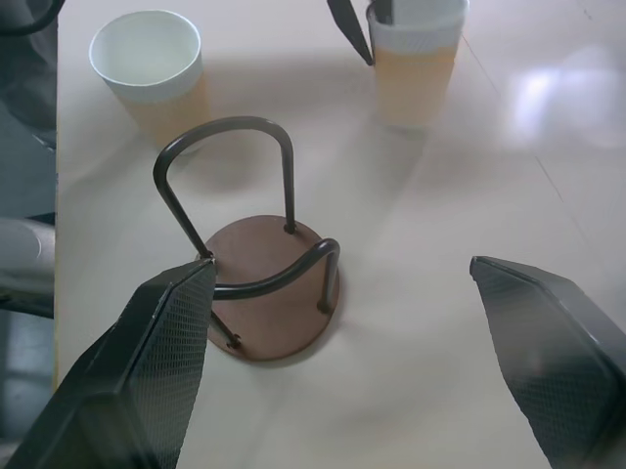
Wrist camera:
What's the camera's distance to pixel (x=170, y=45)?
About 11.1 inches
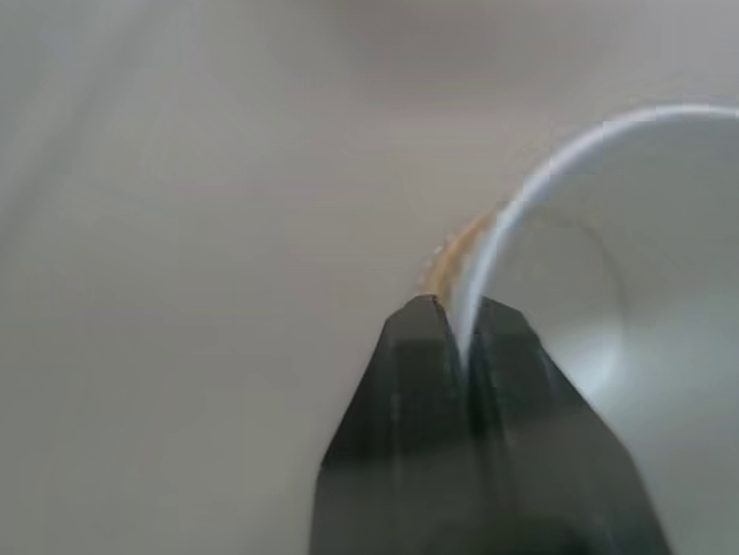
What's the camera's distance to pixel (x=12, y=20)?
About 5.8 inches
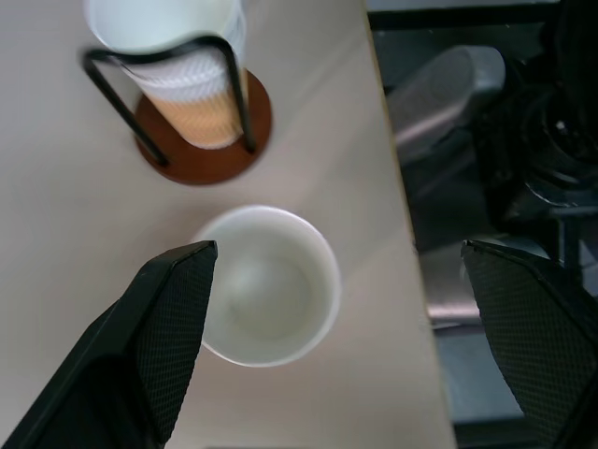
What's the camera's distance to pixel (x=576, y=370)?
About 2.4 inches
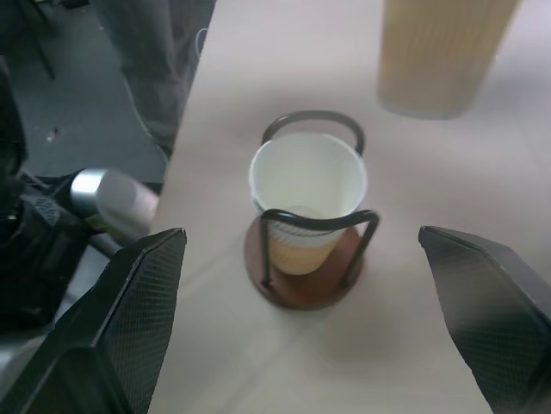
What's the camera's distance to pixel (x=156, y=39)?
About 36.8 inches
